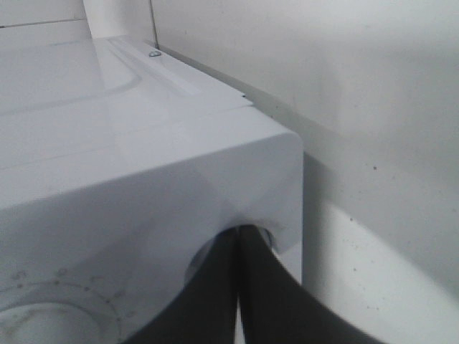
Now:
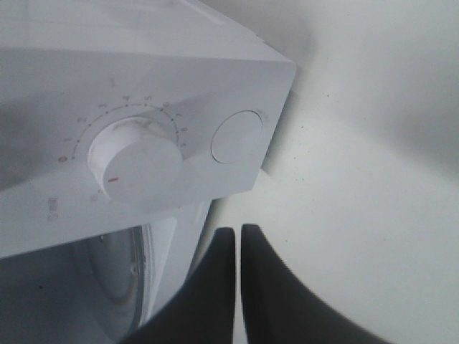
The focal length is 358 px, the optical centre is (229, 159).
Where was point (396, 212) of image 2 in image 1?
out of view
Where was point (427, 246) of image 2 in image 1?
out of view
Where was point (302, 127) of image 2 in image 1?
[351, 219]
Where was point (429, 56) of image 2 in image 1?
out of view
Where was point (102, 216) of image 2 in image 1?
out of view
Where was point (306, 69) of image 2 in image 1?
[331, 128]
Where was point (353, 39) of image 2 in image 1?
[387, 66]
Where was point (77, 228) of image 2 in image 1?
out of view
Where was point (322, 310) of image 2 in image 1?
on the gripper
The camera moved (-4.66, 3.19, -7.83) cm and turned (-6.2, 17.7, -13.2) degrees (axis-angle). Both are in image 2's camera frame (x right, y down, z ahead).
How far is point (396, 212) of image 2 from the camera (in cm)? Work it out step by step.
Match in image 1: out of view, so can't triangulate
Estimated depth: about 17.6 cm
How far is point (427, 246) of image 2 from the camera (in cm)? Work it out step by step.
Match in image 1: out of view, so can't triangulate
Estimated depth: about 16.5 cm
